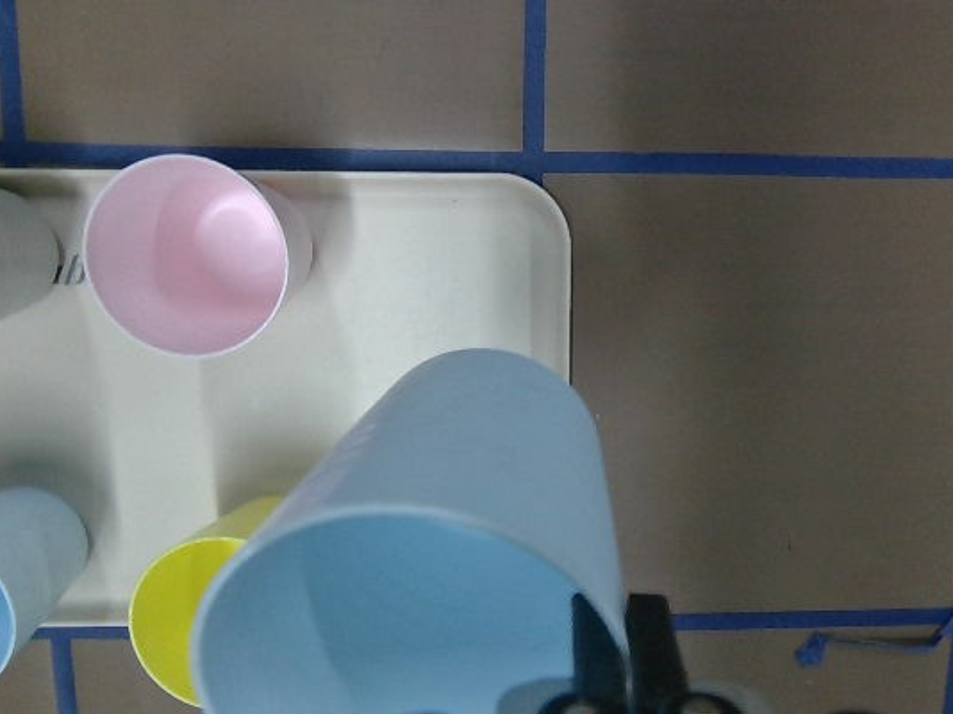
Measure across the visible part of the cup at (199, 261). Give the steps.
True size: about 9.3 cm
Endpoints: (94, 209), (282, 303)
Apparent size = sqrt((282 - 94)^2 + (303 - 209)^2) = 210 px
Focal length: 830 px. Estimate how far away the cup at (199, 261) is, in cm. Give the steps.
Depth = focal length * true size / apparent size = 830 * 9.3 / 210 = 36.8 cm
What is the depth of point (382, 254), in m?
0.40
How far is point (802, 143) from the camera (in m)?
0.40
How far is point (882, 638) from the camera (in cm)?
45.2
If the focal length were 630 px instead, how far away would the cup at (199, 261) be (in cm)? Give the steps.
Depth = focal length * true size / apparent size = 630 * 9.3 / 210 = 27.9 cm
